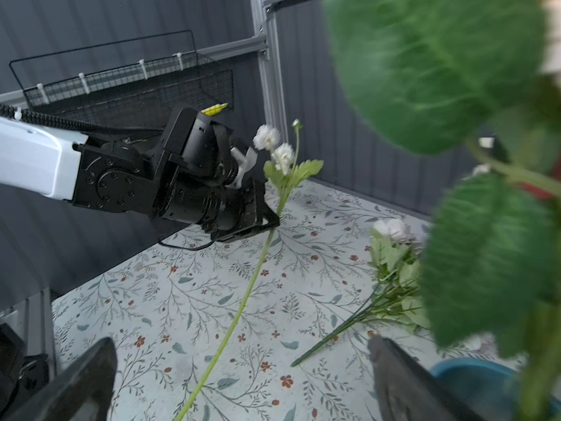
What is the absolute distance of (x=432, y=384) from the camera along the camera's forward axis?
3.11 inches

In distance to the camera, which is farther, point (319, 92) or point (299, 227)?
point (319, 92)

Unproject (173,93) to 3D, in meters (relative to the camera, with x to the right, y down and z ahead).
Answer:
(-0.262, -0.266, 0.619)

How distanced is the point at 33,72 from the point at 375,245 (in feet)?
2.223

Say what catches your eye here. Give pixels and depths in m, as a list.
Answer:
- vase (479, 380): 0.167 m

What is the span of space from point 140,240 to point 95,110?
31.5 centimetres

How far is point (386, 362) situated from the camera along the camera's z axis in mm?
95

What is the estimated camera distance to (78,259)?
23.08 inches

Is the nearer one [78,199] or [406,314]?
[78,199]

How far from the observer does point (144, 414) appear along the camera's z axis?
35.6 cm

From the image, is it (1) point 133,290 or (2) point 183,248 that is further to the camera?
(2) point 183,248

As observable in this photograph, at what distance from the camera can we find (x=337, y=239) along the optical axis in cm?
60.3

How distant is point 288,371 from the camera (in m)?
0.390

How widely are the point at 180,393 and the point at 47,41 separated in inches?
24.08

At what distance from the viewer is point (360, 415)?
0.343 m

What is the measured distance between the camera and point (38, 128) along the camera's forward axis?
21.1cm

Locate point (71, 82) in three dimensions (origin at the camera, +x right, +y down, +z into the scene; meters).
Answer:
(-0.411, -0.234, 0.476)

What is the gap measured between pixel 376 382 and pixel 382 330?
14.15 inches
